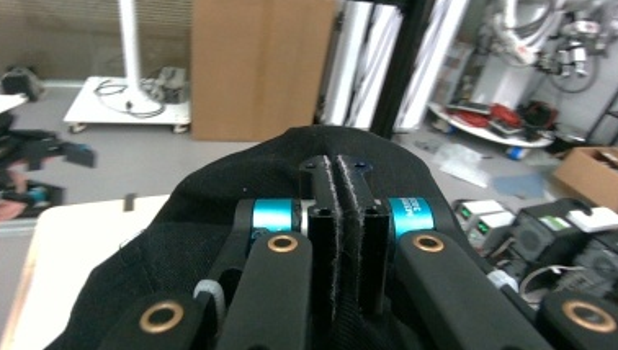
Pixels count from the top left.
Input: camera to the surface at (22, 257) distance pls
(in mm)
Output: 1221 millimeters
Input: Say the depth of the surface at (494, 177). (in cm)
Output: 237.2 centimeters
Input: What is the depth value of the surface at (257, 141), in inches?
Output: 88.1 inches
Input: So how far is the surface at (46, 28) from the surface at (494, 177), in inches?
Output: 119.5 inches
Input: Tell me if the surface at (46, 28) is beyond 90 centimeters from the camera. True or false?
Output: true
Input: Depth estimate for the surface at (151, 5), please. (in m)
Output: 2.138 meters
